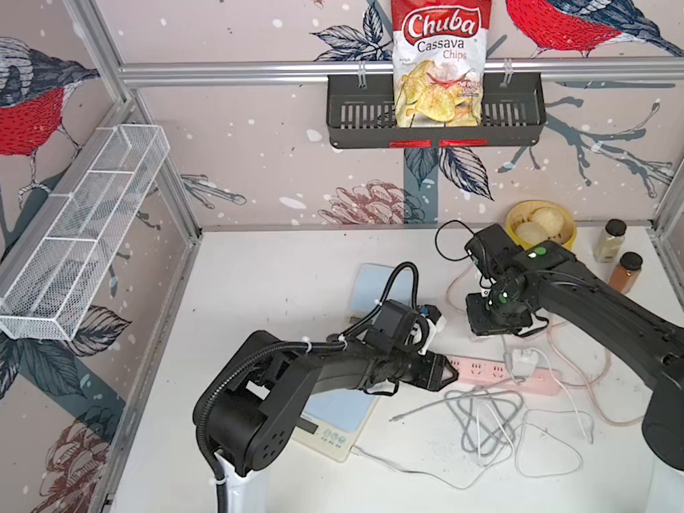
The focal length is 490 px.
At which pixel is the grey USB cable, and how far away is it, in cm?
(494, 411), 92.0 cm
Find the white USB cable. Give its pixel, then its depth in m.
(517, 450), 0.871 m
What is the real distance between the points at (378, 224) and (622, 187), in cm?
62.1
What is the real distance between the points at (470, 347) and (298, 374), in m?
0.544
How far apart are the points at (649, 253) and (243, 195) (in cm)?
99.7
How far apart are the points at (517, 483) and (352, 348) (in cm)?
38.5
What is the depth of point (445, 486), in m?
0.835
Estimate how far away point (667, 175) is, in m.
1.197
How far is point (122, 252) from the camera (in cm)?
99.9
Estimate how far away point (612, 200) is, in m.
1.234
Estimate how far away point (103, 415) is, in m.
0.917
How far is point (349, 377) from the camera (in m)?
0.675
